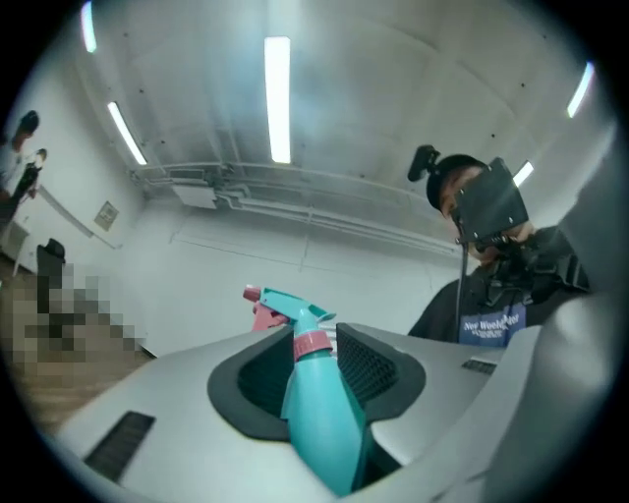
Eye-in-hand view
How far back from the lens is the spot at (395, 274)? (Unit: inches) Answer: 108.0 inches
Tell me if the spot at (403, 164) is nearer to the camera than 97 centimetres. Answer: no
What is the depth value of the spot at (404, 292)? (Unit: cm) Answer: 257.6 centimetres
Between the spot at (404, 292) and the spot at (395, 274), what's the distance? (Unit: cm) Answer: 39.0 centimetres
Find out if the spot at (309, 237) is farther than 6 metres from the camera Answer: no
